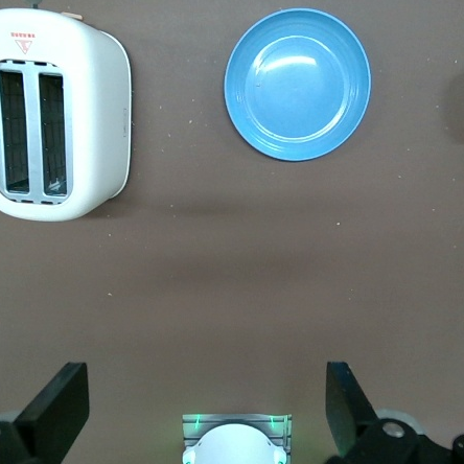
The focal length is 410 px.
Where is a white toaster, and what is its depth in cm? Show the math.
Location: (50, 76)
Endpoints: (43, 220), (47, 11)
Size in the image = √((47 − 43)² + (220 − 11)²) = 209 px
Actual size ≈ 21.7 cm
Depth = focal length × actual size / size in the image = 410 × 21.7 / 209 = 42.6 cm
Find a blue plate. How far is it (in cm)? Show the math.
Location: (297, 82)
Endpoints: (297, 8), (297, 160)
Size in the image = 160 − 8 = 152 px
Actual size ≈ 19.8 cm
Depth = focal length × actual size / size in the image = 410 × 19.8 / 152 = 53.4 cm
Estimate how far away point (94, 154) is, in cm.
44.3
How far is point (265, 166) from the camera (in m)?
0.60
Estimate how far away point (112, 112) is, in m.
0.48
